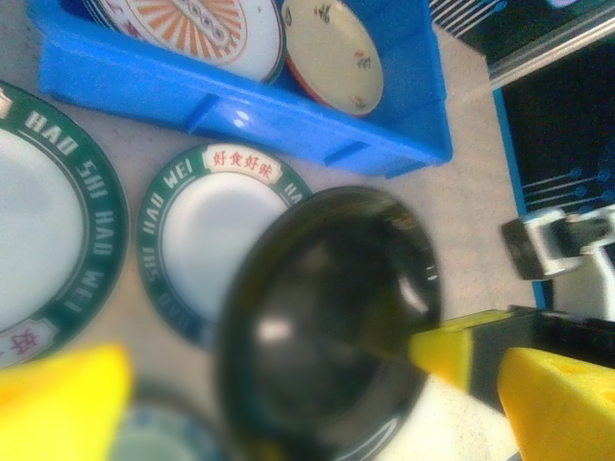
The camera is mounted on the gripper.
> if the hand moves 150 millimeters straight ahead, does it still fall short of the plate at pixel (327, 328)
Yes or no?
No
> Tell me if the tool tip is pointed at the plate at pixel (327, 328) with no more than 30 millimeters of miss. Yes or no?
No
